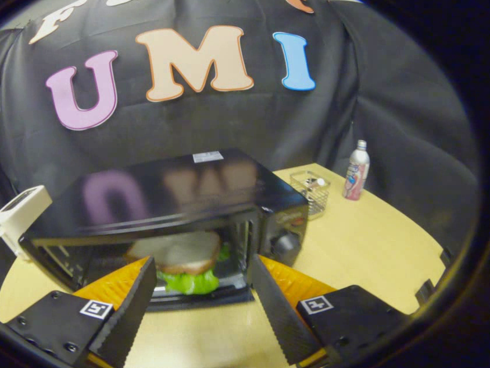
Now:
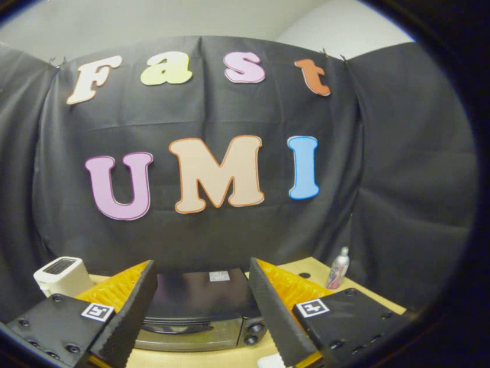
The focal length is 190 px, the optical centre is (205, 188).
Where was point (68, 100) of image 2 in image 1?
[30, 41]
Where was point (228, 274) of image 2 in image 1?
[220, 154]
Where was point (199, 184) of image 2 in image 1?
[174, 68]
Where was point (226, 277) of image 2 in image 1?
[217, 156]
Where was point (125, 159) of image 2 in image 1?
[87, 63]
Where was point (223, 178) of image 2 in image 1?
[202, 61]
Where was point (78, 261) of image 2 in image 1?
[39, 187]
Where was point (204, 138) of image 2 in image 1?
[176, 29]
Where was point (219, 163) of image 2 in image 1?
[196, 47]
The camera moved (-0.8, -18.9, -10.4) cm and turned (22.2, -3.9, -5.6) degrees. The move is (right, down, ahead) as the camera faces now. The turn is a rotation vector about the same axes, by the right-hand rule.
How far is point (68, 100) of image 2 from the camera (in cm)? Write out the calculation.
Match in image 1: (30, 41)
Lens distortion: too large to triangulate
Depth ≈ 64.4 cm
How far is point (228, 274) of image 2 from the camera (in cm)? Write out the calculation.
Match in image 1: (220, 154)
Lens distortion: too large to triangulate
Depth ≈ 44.6 cm
